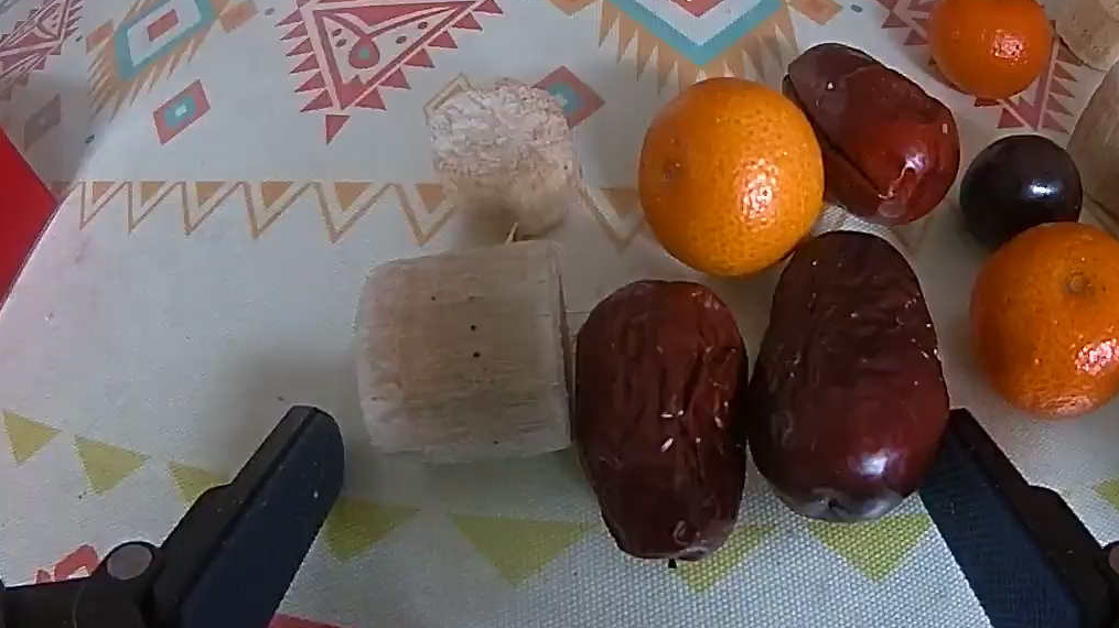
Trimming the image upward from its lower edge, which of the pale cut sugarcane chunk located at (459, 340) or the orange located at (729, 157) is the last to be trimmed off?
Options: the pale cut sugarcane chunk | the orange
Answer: the orange
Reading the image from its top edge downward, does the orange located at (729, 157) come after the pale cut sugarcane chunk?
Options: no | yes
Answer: no
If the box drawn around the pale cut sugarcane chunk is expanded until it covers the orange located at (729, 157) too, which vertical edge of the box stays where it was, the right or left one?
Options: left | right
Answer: left
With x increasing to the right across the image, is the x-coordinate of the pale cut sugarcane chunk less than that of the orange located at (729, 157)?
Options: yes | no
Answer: yes
